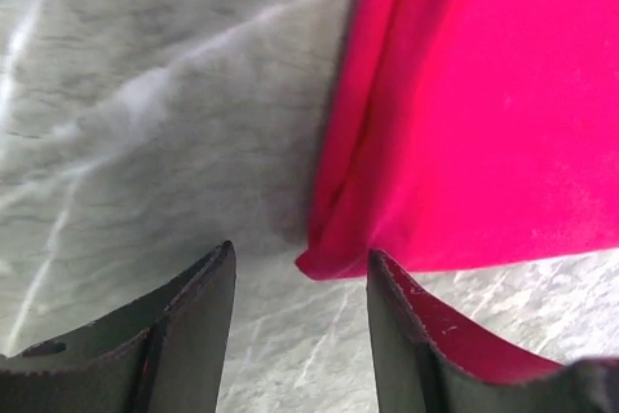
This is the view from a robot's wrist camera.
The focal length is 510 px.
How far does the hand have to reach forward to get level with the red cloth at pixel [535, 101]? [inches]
2.1 inches

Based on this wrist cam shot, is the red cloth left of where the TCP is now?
No

